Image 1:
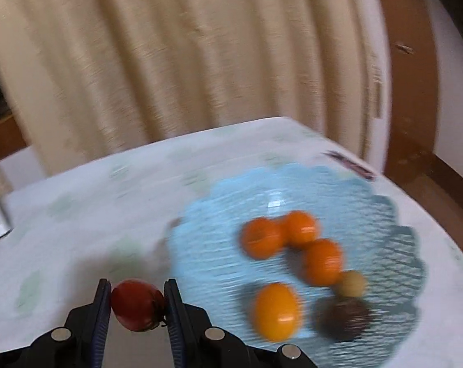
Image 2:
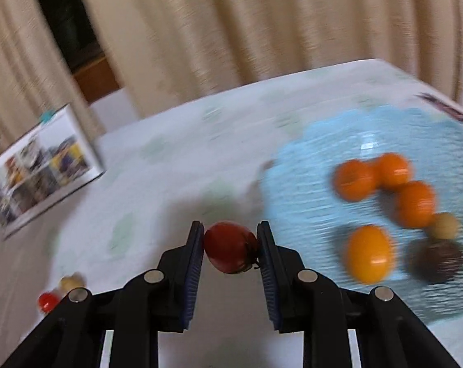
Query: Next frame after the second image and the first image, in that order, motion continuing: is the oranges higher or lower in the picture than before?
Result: lower
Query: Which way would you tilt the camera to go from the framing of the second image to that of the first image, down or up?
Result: up
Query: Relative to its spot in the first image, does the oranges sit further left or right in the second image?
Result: right
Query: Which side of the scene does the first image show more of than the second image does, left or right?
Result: right
